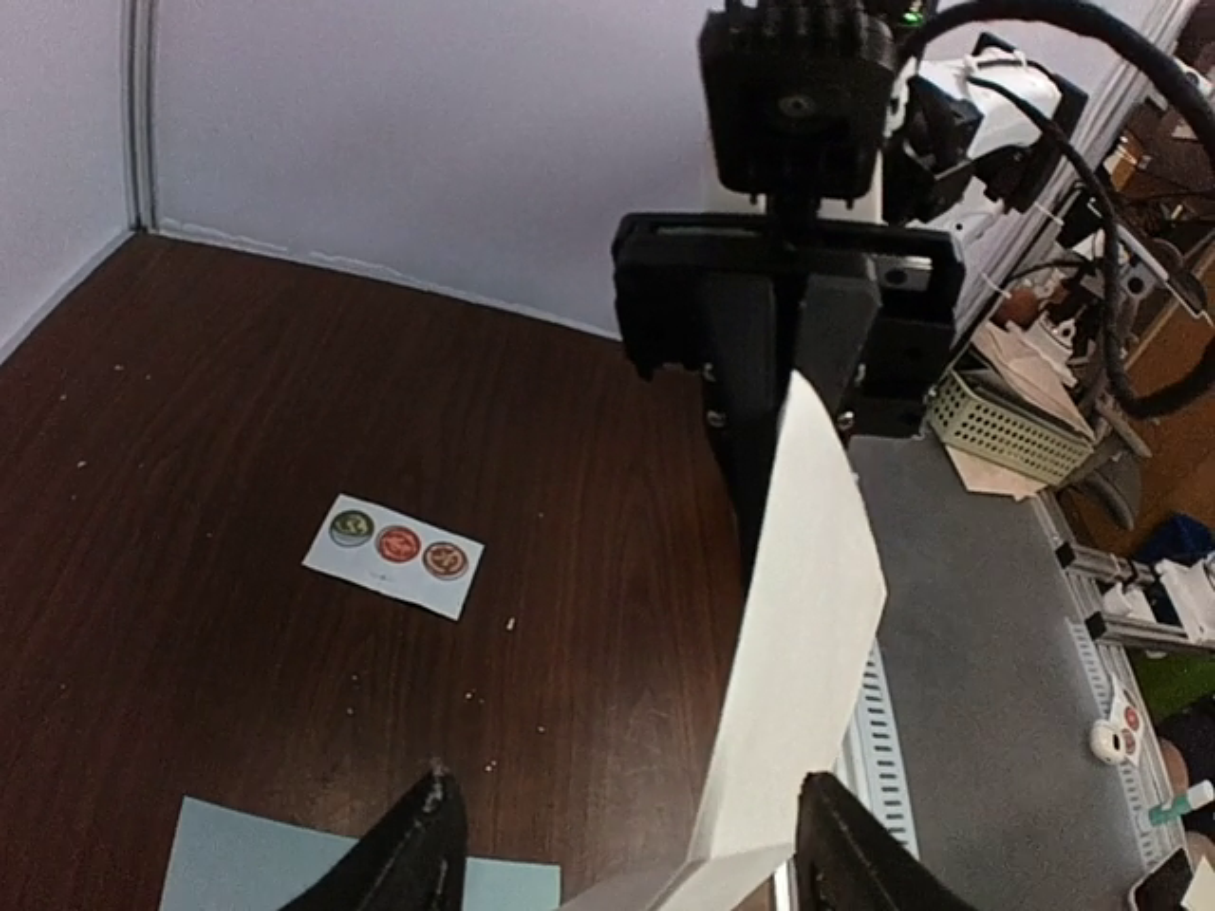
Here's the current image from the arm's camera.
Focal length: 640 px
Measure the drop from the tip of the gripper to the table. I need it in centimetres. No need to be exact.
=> Approximately 28 cm.
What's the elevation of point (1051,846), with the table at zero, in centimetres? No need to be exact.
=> Approximately 0 cm.
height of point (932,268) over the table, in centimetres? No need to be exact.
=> Approximately 34 cm.
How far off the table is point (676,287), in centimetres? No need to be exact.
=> Approximately 30 cm.
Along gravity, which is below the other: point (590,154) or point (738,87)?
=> Point (590,154).
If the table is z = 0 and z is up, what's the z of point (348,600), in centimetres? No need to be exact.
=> Approximately 0 cm.
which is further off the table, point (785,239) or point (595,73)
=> Point (785,239).
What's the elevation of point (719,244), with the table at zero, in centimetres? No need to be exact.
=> Approximately 32 cm.
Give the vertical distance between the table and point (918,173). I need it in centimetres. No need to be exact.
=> Approximately 34 cm.
